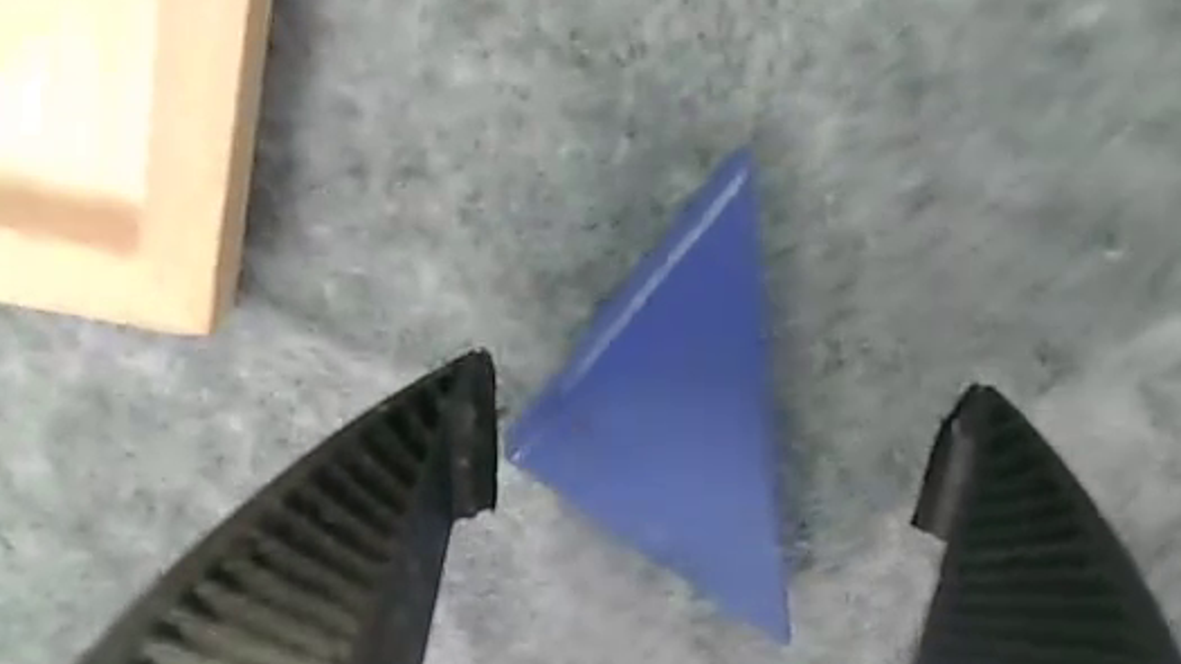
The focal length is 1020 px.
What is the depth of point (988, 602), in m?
0.09
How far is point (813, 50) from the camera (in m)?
0.12
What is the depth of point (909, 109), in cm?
12.2
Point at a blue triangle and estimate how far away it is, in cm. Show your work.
Location: (651, 433)
Opposite edges: (525, 412), (772, 395)
Apparent size = √((772 - 525)² + (412 - 395)²) = 248 px
Actual size ≈ 3.2 cm
Distance = focal length × actual size / apparent size = 1020 × 3.2 / 248 = 13.2 cm
